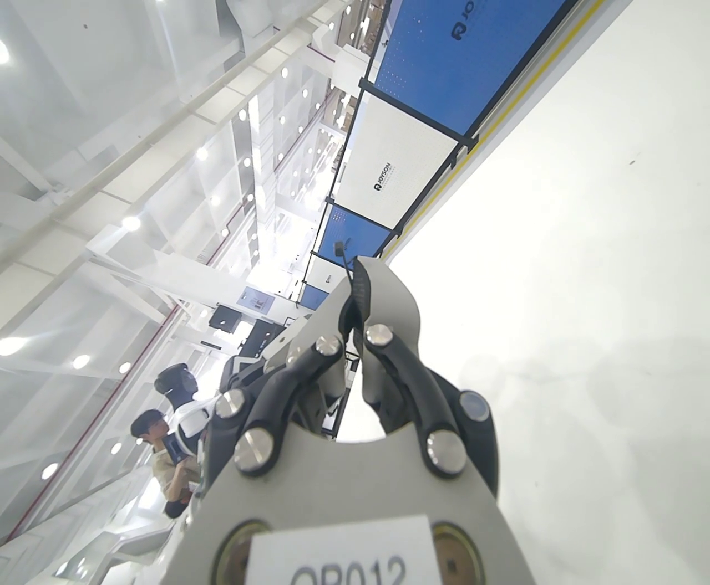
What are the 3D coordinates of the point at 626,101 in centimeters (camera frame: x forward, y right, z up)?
(21.5, 23.0, 15.6)

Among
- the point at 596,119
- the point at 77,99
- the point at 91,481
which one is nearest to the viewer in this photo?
the point at 596,119

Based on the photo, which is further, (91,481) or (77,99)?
(91,481)

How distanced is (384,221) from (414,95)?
4.930 feet

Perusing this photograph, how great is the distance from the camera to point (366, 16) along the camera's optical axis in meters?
6.86

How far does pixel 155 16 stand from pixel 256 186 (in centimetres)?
359.0

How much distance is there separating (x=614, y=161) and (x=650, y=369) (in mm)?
169

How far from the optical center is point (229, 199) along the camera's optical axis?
6.82 meters

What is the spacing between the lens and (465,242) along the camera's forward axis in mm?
381

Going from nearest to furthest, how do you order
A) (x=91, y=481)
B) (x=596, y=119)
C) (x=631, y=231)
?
(x=631, y=231) < (x=596, y=119) < (x=91, y=481)

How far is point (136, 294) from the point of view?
555.3 cm

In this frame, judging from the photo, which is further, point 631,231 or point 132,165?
point 132,165

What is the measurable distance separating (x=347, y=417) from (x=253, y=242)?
806.3 cm

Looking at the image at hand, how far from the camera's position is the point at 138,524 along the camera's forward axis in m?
5.42

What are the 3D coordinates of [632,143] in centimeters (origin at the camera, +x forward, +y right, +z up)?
(19.6, 21.3, 10.8)

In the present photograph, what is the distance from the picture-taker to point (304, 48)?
6.55 metres

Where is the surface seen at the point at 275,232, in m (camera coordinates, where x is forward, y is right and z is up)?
(7.822, -2.607, 1.516)

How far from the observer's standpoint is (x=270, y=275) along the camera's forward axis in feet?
25.06

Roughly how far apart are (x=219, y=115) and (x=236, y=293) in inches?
145.79

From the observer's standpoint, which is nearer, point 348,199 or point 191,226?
point 348,199

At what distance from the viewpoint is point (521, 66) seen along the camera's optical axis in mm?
1754

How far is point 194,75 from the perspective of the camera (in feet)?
16.94

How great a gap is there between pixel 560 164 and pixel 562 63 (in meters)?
1.89
